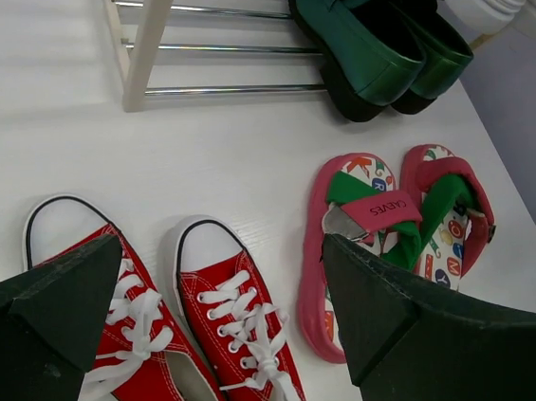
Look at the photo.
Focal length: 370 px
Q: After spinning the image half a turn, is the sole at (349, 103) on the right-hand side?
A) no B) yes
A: A
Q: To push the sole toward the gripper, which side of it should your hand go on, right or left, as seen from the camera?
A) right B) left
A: A
